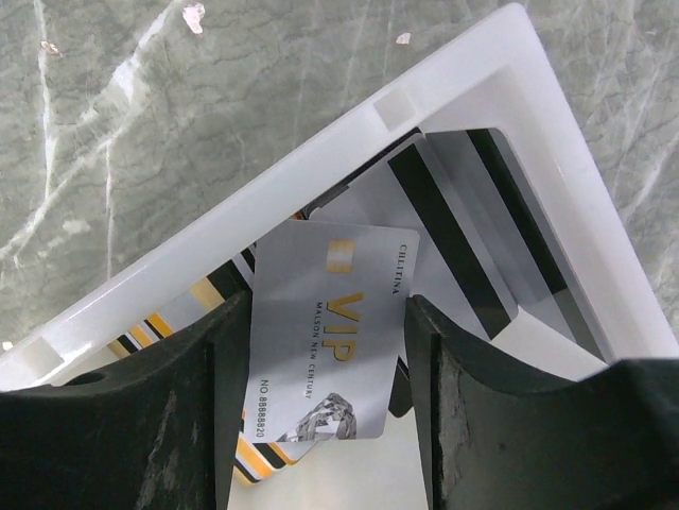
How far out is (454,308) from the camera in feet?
0.531

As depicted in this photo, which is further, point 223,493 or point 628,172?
point 628,172

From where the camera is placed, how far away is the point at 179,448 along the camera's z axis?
8.0 cm

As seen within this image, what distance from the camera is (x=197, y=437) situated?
8.9 cm

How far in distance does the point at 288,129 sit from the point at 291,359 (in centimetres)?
8.5

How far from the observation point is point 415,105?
0.087 metres

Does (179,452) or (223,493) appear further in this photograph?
(223,493)

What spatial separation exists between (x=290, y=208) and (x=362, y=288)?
0.193 feet

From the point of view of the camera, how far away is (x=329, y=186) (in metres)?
0.089

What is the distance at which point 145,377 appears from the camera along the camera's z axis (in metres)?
0.076

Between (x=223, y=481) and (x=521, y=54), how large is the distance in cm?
12.4

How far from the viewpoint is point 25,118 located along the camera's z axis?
0.469 feet

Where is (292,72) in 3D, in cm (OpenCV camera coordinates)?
(-2.1, -6.7, 15.5)

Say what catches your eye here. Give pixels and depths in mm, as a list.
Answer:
- white tray [467, 64]: 88 mm
- silver VIP card [334, 319]: 142 mm

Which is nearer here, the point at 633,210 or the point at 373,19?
the point at 373,19

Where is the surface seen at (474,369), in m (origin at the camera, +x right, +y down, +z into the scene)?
(0.024, 0.022, 0.078)

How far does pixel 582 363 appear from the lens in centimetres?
13.3

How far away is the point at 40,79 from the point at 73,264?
0.065 metres
